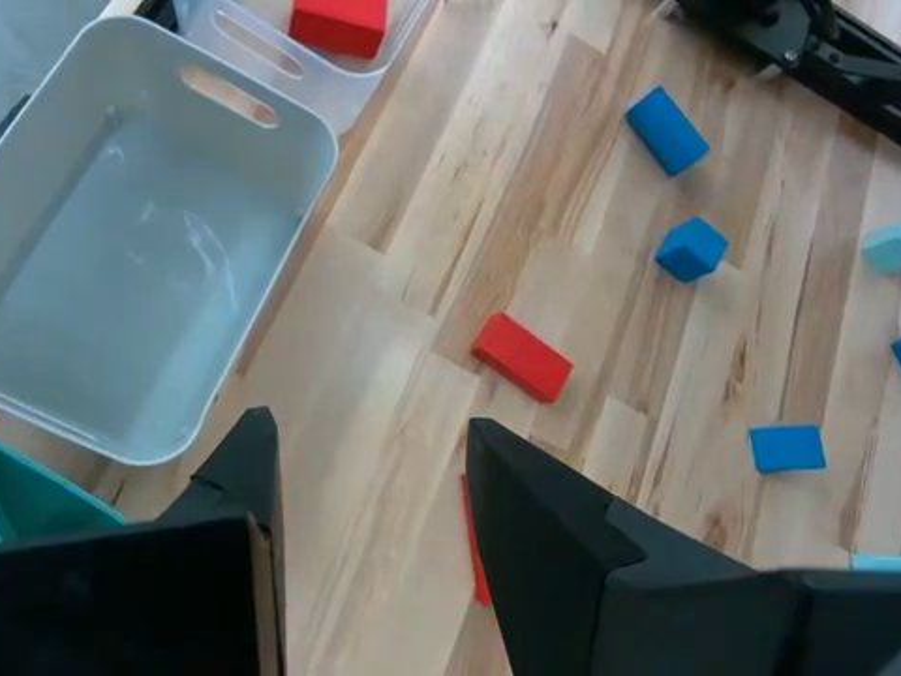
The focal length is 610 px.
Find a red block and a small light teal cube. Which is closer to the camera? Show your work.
Red block: at (507, 346), depth ~ 38.5 cm
Small light teal cube: at (900, 246), depth ~ 48.0 cm
Compare the depths: 38.5 < 48.0
Closer to the camera: red block
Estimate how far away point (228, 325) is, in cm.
35.4
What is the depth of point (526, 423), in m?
0.392
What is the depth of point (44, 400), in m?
0.323
